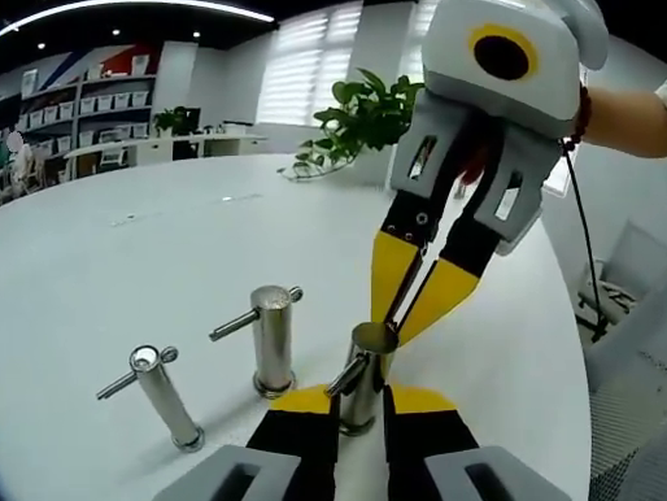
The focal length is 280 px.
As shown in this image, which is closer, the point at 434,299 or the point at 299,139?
the point at 434,299

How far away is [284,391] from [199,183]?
0.561 metres

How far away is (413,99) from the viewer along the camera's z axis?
27.65 inches

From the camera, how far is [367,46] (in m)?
2.429

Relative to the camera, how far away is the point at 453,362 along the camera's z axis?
180mm

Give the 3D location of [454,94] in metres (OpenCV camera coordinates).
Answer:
(0.052, -0.071, 0.100)

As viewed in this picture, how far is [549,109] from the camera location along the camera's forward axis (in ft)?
0.216

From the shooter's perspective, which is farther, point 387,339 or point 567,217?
point 567,217

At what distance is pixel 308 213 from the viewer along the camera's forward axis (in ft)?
1.480

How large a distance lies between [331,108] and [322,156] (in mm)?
176

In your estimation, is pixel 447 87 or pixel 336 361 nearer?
pixel 447 87

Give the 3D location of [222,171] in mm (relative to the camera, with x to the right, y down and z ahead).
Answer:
(-314, -222, 708)

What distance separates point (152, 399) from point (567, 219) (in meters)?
2.502

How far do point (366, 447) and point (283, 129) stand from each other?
3.994 m

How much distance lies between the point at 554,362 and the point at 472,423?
131 mm

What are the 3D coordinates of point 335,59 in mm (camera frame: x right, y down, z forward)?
(-28, -2383, 2815)

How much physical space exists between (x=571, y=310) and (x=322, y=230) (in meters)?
0.384

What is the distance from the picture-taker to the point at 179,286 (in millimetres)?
219

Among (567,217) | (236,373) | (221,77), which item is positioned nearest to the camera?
(236,373)

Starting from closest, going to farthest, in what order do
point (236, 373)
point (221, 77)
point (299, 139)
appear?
point (236, 373), point (299, 139), point (221, 77)

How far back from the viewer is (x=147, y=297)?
0.638 ft

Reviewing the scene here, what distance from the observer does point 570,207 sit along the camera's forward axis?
1.579 meters

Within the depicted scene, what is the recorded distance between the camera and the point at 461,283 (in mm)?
114
